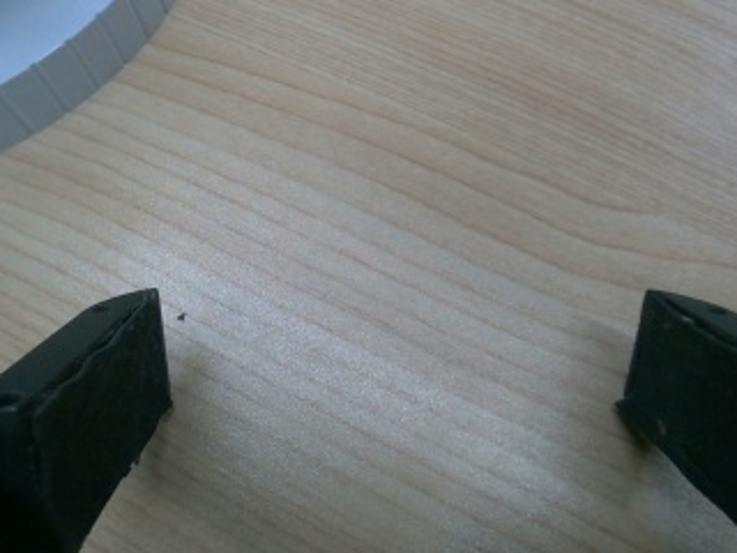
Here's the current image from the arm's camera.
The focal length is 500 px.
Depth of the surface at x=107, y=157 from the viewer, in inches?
4.7 inches

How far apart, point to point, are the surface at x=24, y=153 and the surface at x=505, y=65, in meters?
0.123 meters

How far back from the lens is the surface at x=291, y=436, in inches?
3.7 inches

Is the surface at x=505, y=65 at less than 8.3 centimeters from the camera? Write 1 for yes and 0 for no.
0

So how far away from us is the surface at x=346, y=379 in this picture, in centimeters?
10.0 centimeters

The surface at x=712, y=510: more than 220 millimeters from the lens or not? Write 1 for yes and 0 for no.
0

